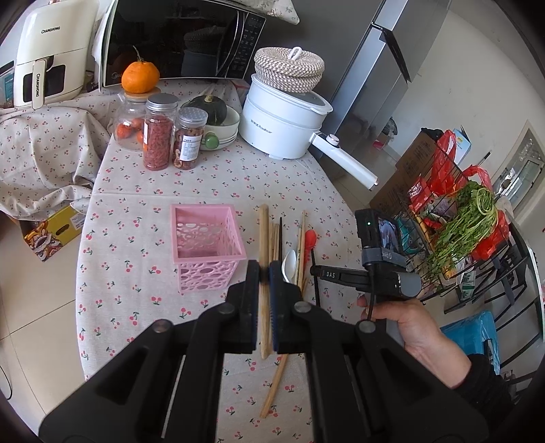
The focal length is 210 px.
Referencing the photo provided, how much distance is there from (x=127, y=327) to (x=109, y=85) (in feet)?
1.644

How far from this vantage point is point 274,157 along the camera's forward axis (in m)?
0.553

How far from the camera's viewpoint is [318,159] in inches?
28.67

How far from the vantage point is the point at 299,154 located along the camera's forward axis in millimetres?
565

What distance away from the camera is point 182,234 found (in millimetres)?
266

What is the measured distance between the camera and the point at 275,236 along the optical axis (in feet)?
1.233

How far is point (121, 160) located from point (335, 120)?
0.636 meters

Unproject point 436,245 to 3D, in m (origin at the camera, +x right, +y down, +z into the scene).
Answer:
(0.375, 0.068, 0.333)

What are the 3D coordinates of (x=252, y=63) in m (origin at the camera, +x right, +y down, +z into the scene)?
(-0.035, -0.504, 0.570)

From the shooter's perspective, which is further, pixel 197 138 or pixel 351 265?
pixel 351 265

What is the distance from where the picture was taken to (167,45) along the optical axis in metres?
0.350

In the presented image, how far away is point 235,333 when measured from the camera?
0.068m

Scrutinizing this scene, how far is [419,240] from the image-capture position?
42.7 cm

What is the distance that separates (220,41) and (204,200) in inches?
18.34

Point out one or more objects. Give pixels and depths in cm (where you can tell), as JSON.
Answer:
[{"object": "thick wooden chopstick", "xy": [263, 232]}, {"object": "air fryer", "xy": [51, 51]}, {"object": "wire rack", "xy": [460, 218]}, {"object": "microwave", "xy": [177, 37]}, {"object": "white electric pot", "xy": [283, 116], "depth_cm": 45.1}, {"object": "pink perforated basket", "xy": [204, 245], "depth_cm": 29.9}]

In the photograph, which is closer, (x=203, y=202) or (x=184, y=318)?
(x=184, y=318)

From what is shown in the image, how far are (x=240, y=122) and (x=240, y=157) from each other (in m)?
0.114

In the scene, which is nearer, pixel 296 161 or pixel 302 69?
pixel 302 69
